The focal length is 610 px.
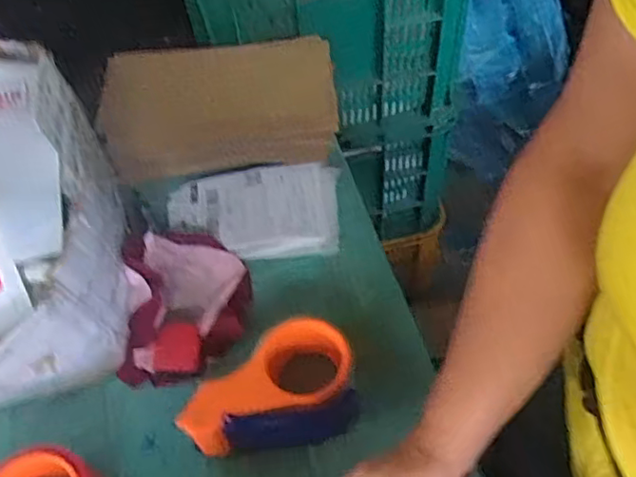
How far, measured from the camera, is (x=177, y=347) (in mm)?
582

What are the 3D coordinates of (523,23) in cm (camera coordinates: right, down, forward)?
(45.2, -47.4, 133.9)

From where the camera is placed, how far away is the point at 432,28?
78.1 cm

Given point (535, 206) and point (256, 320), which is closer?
point (535, 206)

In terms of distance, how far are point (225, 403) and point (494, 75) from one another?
1.06 meters

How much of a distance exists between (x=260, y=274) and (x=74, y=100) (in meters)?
0.26

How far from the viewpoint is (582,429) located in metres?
0.41

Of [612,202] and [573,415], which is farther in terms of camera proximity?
[573,415]

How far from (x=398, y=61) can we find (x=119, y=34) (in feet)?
1.24

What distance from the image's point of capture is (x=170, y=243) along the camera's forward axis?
2.141 feet

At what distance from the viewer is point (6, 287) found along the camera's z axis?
0.50m

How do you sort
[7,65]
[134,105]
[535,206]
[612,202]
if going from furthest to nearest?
[134,105] → [7,65] → [535,206] → [612,202]

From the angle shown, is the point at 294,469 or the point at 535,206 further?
the point at 294,469

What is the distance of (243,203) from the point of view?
0.67 metres

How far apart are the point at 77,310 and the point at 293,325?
184 millimetres

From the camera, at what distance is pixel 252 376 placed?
52.2 cm

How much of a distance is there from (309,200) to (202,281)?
150mm

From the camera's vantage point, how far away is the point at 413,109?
890mm

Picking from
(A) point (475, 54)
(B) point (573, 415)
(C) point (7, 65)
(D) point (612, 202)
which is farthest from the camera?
(A) point (475, 54)

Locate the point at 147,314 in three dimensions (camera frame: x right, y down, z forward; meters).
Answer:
(-0.163, 0.072, 0.583)

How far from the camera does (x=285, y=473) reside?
53.1 cm

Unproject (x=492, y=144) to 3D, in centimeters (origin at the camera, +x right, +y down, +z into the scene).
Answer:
(41.6, -22.3, 144.6)

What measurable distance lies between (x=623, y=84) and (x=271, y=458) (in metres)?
0.41
